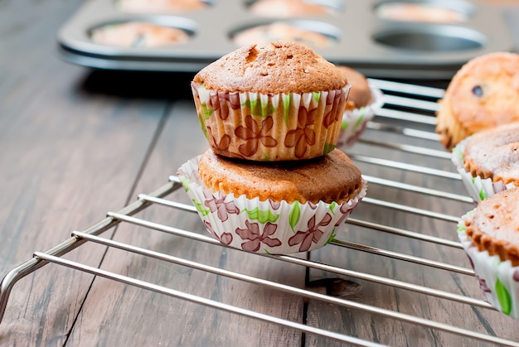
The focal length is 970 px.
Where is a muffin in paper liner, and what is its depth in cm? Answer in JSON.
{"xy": [264, 217], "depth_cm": 39.0}
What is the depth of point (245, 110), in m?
0.389
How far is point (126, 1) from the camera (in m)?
0.772
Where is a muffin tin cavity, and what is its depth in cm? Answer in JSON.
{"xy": [430, 38], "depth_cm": 69.2}
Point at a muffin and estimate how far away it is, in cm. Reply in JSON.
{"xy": [274, 200], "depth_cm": 38.8}
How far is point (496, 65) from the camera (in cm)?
49.7
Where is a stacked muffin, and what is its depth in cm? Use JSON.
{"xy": [273, 149], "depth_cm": 39.6}
